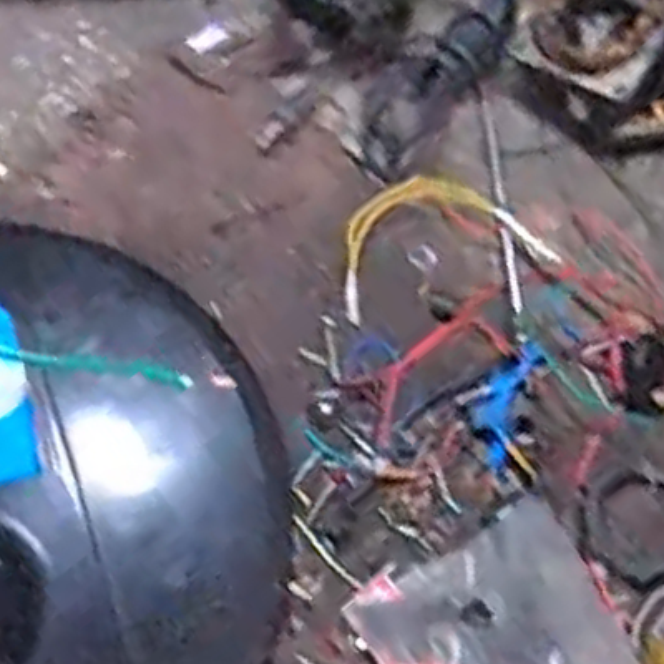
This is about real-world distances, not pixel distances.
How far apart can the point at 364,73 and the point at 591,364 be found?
0.219 m

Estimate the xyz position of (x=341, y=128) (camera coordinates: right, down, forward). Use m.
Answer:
(0.005, -0.118, 0.637)

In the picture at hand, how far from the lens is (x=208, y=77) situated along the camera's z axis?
629 mm

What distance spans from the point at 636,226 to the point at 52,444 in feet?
1.167

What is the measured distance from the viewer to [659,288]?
0.614m

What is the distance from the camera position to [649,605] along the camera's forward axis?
57.0cm

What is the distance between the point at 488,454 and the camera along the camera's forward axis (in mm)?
586

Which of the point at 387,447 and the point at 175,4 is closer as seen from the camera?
the point at 387,447

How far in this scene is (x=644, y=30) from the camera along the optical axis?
1.904 feet

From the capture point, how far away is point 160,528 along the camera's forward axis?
55.8 cm

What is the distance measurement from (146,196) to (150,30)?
0.357ft

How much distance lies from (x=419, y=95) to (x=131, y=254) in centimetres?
19.3

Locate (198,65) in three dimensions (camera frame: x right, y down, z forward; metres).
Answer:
(-0.076, -0.152, 0.628)

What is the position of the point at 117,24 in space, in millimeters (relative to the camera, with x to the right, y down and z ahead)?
(-129, -185, 660)

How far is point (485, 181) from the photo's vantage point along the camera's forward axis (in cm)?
64.2

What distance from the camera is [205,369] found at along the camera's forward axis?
0.591 m

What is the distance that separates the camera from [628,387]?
0.594 metres

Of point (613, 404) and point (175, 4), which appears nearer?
point (613, 404)

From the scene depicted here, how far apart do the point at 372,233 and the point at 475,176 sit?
2.98 inches

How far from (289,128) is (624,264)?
20.6 cm
